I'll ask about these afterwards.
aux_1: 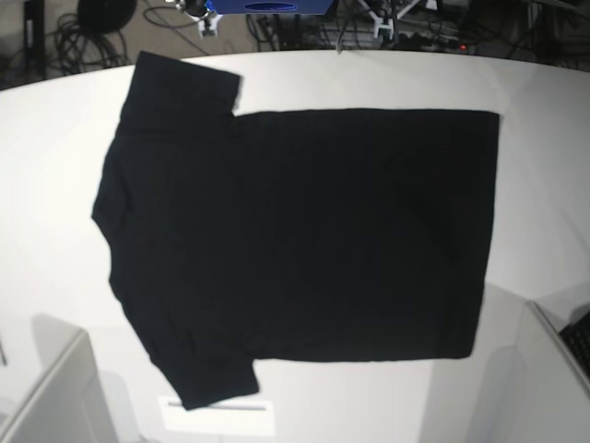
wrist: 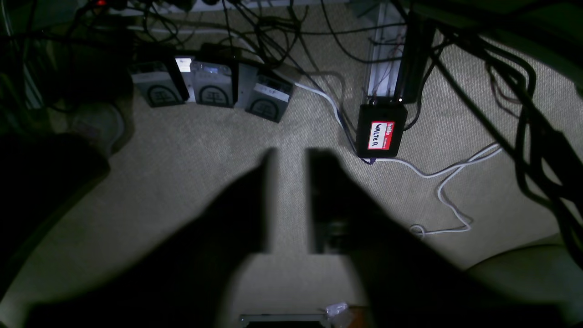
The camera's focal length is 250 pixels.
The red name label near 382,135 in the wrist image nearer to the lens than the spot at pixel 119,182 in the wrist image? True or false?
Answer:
True.
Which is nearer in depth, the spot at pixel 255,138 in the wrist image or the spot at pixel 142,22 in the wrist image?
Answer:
The nearer one is the spot at pixel 142,22 in the wrist image.
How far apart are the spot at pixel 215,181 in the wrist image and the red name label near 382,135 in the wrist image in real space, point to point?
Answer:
The distance is about 48.1 cm.
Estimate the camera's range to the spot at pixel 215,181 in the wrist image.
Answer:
Close to 73.2 cm.
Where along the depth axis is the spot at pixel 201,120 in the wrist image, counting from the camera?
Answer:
Estimated at 61.5 cm.
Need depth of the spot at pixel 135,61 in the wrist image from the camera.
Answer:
About 50.9 cm.
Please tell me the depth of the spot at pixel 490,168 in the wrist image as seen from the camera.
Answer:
Around 71.8 cm.
